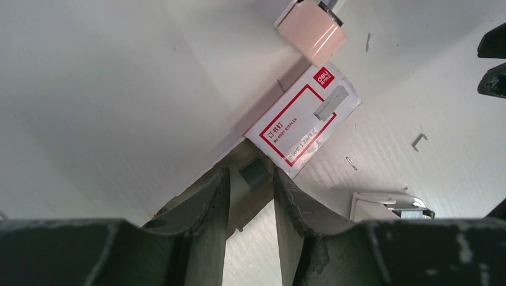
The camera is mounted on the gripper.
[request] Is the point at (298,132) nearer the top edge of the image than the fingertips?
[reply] yes
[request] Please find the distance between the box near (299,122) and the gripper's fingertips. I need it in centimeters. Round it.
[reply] 4
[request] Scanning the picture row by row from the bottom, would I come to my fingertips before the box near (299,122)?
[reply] yes
